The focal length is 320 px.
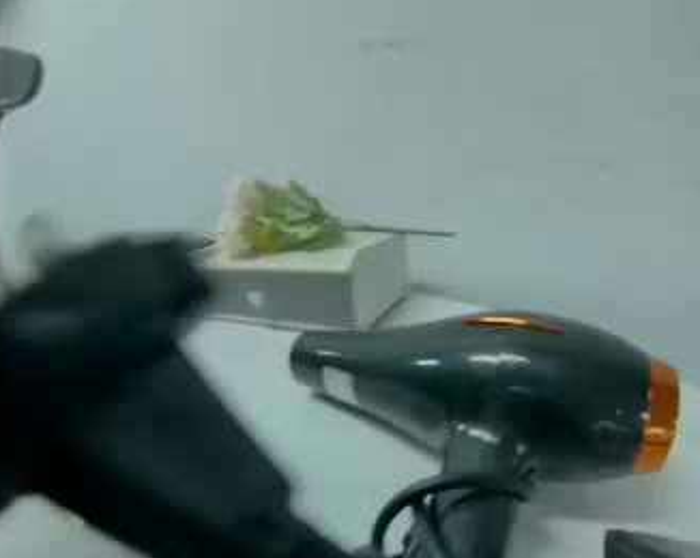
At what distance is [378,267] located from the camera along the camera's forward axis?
0.357m

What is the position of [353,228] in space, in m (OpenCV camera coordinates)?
(0.003, -0.061, 0.408)

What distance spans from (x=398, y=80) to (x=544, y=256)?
0.268m

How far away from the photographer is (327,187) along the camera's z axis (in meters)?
0.467

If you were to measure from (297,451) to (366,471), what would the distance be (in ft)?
0.164

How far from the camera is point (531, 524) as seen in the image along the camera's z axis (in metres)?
0.120

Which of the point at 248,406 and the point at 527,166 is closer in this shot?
the point at 248,406

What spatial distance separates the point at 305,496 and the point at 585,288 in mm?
358

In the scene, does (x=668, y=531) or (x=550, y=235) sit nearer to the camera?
(x=668, y=531)

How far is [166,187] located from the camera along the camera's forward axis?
664 mm

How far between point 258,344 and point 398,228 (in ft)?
0.731

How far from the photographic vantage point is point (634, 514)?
0.104 meters

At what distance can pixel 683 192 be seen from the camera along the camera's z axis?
0.766 feet

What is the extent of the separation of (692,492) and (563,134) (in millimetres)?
347

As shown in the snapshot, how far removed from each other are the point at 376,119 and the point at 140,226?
2.089 ft

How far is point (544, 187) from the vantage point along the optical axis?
320mm

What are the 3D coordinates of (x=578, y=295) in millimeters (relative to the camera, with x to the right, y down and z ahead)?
(263, 7, 322)

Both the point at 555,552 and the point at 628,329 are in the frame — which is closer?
the point at 555,552

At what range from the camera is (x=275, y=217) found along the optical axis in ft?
1.298

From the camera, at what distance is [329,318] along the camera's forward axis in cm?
32.7

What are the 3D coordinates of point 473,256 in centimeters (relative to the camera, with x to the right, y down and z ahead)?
(14.8, -3.2, 38.4)
